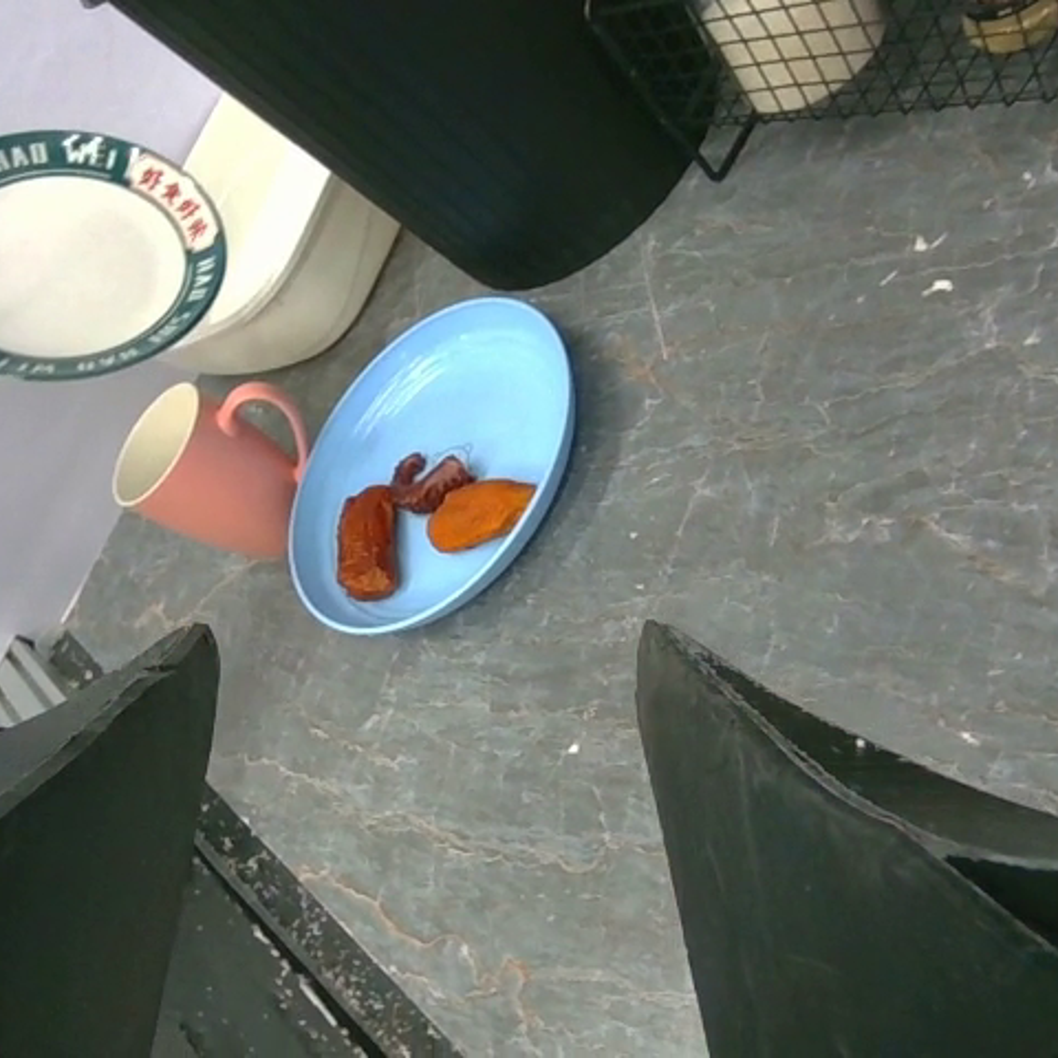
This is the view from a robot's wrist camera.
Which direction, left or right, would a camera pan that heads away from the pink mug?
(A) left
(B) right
(B) right
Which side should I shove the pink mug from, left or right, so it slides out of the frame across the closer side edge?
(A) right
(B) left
(A) right
